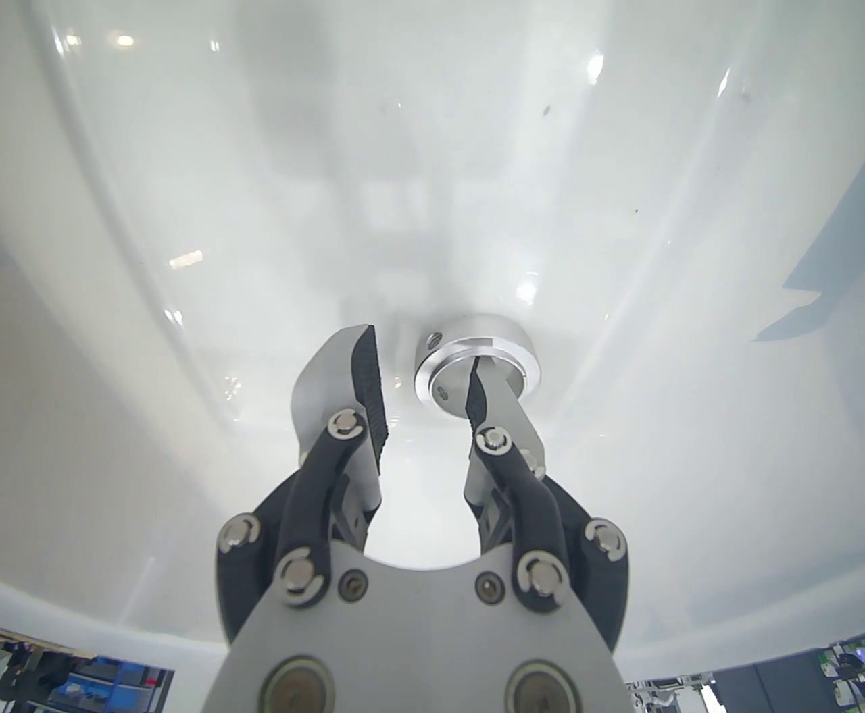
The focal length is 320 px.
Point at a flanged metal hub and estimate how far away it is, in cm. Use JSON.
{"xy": [446, 355], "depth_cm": 11.9}
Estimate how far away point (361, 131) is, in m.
0.083
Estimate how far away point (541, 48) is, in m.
0.071
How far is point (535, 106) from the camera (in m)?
0.079
